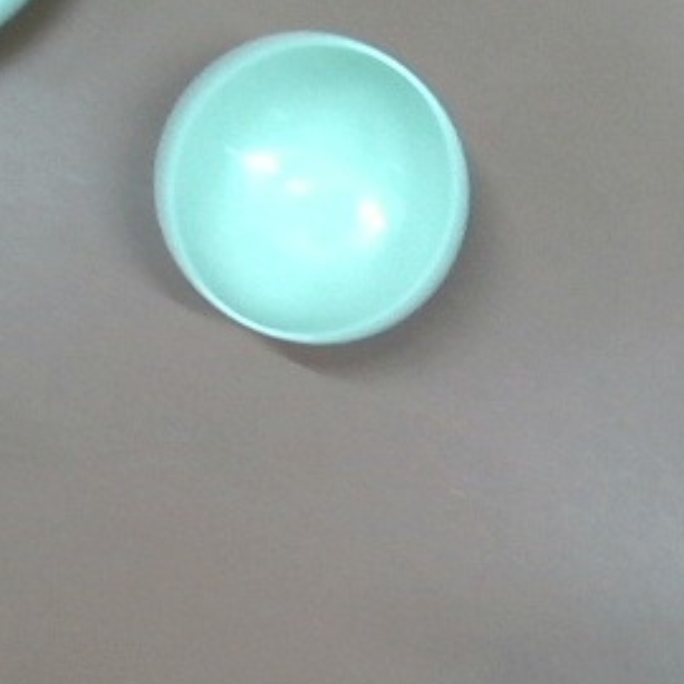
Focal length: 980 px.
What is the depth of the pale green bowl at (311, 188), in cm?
43.7
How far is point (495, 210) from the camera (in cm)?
48.9
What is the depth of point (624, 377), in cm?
49.6
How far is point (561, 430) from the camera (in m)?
0.498
